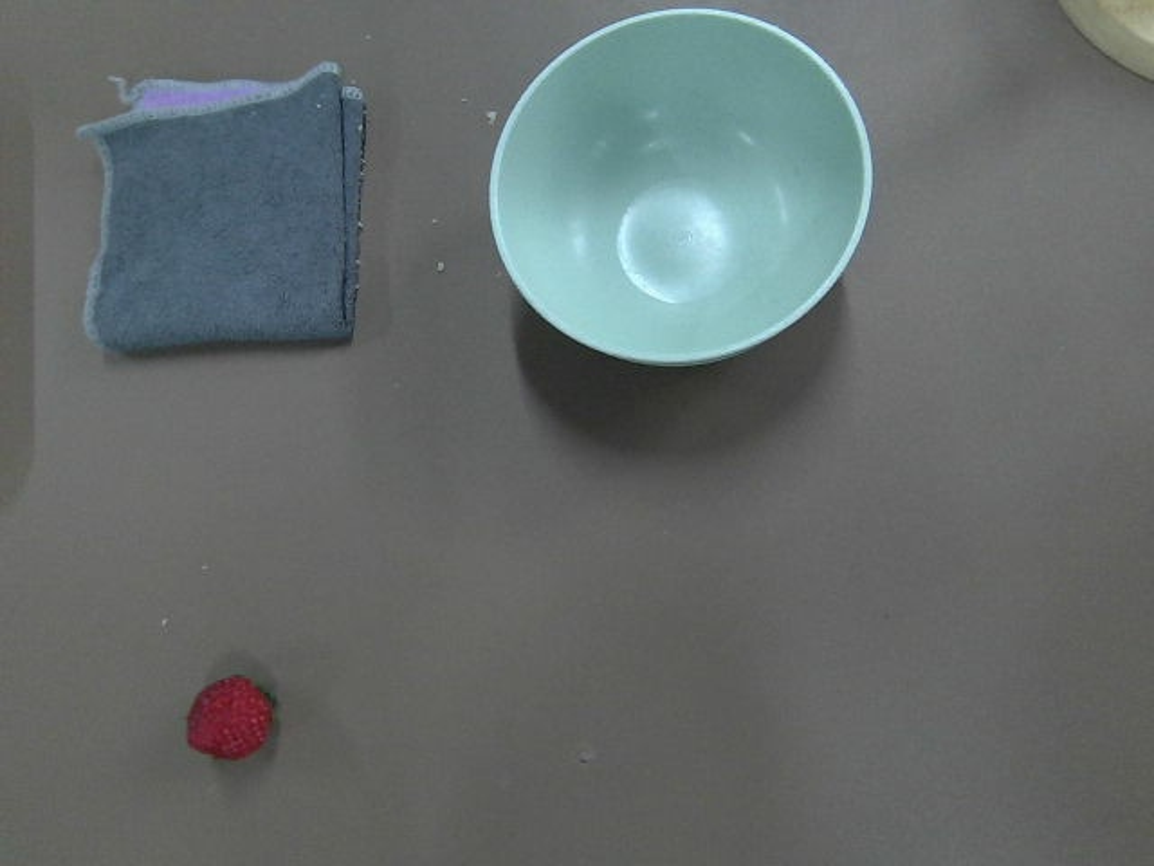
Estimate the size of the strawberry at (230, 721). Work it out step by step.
True size ≈ 3.2 cm
Opposite edges: (230, 675), (230, 760)
Size in pixels = 760 - 675 = 85 px
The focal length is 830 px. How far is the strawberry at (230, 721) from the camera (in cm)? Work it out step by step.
Distance = focal length · true size / size in pixels = 830 · 3.2 / 85 = 31.2 cm
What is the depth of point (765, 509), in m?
0.326
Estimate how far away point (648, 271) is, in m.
0.343
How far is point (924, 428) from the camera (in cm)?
32.2
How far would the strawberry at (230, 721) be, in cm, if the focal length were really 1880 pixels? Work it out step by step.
Distance = focal length · true size / size in pixels = 1880 · 3.2 / 85 = 70.8 cm
